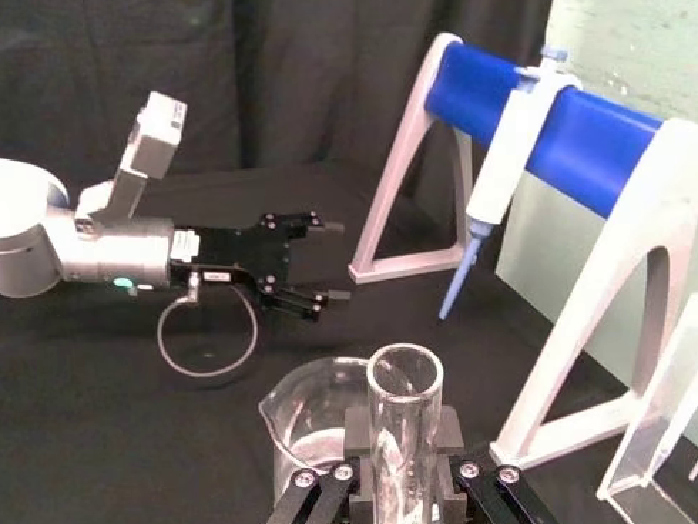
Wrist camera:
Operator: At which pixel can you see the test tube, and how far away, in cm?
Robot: (405, 407), 13 cm
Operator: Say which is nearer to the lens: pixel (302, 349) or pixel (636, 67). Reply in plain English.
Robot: It's pixel (302, 349).
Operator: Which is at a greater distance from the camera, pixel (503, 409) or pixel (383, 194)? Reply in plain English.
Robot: pixel (383, 194)
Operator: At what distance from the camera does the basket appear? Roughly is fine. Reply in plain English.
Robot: I can't see the basket here.
